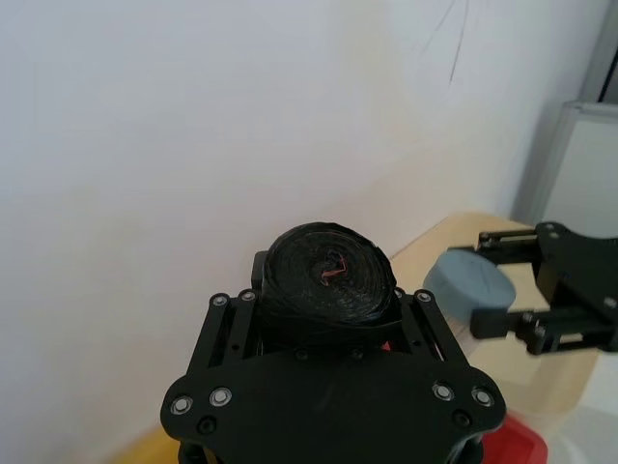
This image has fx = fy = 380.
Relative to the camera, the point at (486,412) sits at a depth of 105 mm.
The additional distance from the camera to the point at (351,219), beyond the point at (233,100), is 162 mm.
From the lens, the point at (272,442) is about 101 mm away.
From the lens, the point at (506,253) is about 243 mm away.
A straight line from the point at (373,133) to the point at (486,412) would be 352 mm long.
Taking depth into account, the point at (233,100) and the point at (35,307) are 185 mm apart.
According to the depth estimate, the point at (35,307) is 215 mm from the camera.
